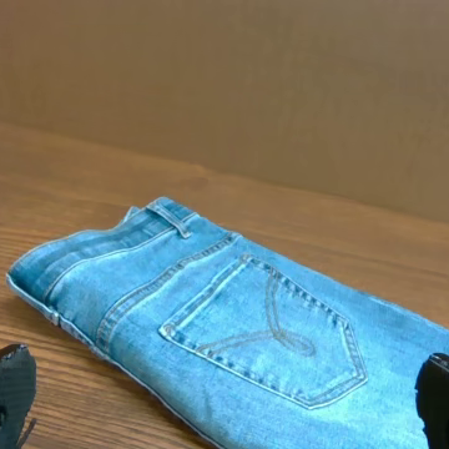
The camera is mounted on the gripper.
The gripper must shift which way to line up with the waistband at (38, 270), left or right?
1) right
2) left
-> 2
